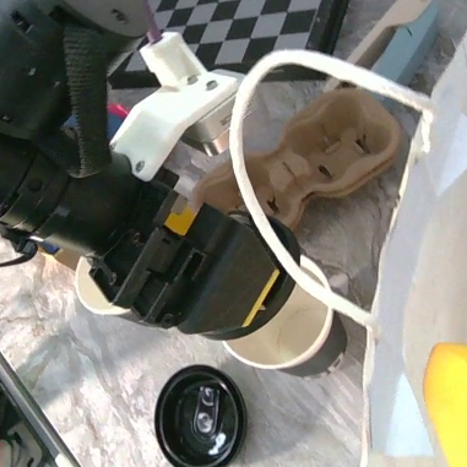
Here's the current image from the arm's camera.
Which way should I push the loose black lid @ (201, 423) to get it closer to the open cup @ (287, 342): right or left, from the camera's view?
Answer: Right
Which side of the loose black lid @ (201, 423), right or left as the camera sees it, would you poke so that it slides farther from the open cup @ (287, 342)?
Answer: Right
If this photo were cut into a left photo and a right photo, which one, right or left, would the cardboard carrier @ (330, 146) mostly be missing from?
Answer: Left
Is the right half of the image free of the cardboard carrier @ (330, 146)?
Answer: No
